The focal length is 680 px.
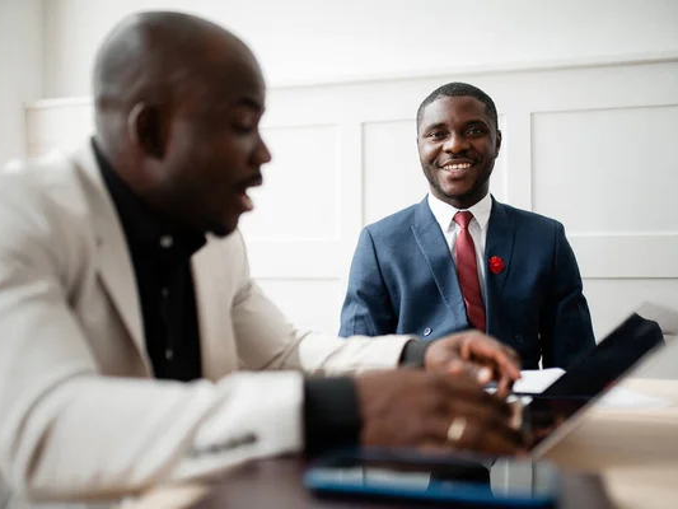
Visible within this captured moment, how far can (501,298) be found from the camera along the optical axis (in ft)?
5.54

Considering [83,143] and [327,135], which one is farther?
[327,135]

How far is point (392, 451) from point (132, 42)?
1.78 feet

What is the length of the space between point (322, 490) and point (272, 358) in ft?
1.99

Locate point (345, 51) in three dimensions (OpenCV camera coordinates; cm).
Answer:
(3, -89, 297)

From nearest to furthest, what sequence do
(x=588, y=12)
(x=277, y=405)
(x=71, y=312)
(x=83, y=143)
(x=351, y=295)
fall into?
(x=277, y=405) < (x=71, y=312) < (x=83, y=143) < (x=351, y=295) < (x=588, y=12)

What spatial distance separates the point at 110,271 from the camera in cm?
77

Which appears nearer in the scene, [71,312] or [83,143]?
[71,312]

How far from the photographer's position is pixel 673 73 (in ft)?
8.51

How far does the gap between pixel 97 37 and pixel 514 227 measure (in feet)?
7.85

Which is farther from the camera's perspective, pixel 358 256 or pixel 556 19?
pixel 556 19

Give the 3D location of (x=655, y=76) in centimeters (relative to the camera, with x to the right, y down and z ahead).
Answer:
(121, -68, 261)

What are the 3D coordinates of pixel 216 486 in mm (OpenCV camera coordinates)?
(-101, 191, 554)

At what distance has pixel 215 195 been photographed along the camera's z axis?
0.83 metres

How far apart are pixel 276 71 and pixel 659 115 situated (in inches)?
62.8

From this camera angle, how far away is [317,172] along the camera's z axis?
292 centimetres

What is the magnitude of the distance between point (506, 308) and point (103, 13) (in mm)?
2544

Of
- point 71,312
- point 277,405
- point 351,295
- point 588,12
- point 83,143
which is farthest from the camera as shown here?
point 588,12

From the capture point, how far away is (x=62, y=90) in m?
3.30

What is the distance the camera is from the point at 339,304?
2905 mm

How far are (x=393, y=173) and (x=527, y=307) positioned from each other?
1.26 m

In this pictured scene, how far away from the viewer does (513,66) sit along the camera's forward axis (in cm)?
268

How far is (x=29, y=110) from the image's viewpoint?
10.5 ft
